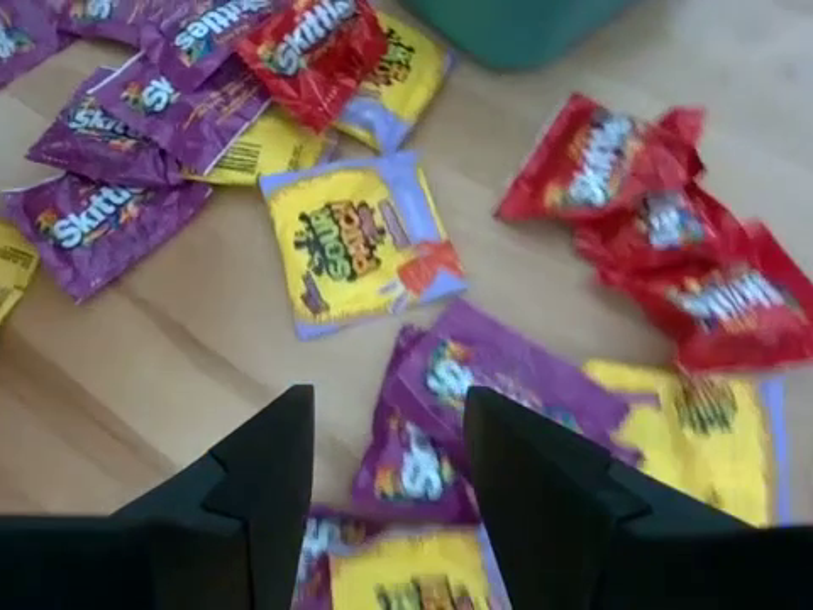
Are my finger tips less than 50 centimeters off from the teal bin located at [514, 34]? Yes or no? yes
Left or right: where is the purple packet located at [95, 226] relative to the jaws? left
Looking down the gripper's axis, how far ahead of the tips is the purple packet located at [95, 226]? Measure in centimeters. 16.3 centimeters
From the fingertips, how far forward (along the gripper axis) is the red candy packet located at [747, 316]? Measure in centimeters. 10.7 centimeters
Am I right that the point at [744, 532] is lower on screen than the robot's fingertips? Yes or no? yes
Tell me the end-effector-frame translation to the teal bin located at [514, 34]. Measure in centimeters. right by 7.5 centimeters, up by 8.8 centimeters, forward by 20.0 centimeters
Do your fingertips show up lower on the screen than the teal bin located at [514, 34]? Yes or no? yes
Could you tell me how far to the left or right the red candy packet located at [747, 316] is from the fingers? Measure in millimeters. right by 153 millimeters
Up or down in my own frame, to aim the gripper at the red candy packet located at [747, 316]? down
